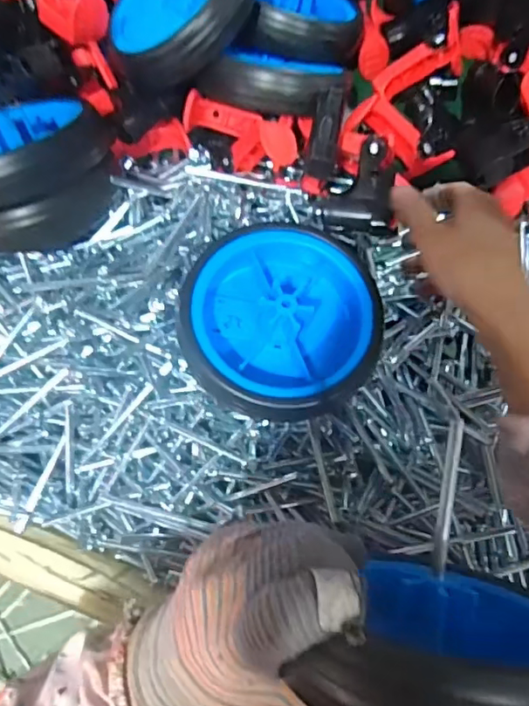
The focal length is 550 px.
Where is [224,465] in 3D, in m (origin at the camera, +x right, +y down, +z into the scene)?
(-0.028, 0.080, 0.385)

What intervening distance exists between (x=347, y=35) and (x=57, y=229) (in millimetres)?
311

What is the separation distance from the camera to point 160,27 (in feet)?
1.46

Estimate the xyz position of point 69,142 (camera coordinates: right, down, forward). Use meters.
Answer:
(-0.140, -0.151, 0.413)

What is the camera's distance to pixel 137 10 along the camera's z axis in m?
0.47

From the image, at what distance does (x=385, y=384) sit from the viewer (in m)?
0.41

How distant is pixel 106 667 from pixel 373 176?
392mm

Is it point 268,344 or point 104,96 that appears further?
point 104,96

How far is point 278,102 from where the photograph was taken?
45.6cm

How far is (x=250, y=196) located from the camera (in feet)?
1.54

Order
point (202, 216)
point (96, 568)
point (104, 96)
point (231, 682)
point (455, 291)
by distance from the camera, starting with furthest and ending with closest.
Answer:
point (104, 96) → point (202, 216) → point (96, 568) → point (455, 291) → point (231, 682)

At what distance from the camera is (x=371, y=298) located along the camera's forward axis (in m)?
0.36

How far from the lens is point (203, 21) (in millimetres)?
434

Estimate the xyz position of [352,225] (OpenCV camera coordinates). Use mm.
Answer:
(73, -106, 463)

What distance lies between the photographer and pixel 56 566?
389 millimetres

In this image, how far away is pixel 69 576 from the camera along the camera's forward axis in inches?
15.21

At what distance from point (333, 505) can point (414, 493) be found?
6.7cm

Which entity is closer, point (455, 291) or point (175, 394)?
point (455, 291)

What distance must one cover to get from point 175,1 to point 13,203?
203 millimetres

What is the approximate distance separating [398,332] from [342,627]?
281 mm

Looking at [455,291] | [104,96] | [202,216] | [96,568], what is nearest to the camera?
[455,291]

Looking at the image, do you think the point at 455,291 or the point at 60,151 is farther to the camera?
the point at 60,151

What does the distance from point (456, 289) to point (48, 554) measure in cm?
33.5
